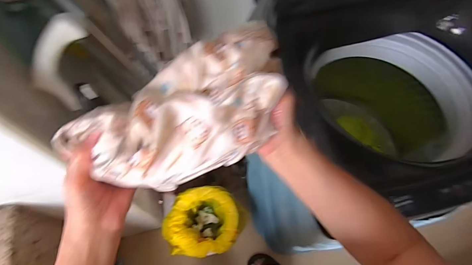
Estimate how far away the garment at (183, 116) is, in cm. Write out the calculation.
Edges: (62, 157), (269, 29)
Actual span ≈ 24.7 cm
Span in the image = √((269 - 62)² + (157 - 29)²) = 243 px
Focal length ≈ 270 px
Distance = focal length × actual span / span in the image = 270 × 24.7 / 243 = 27.4 cm
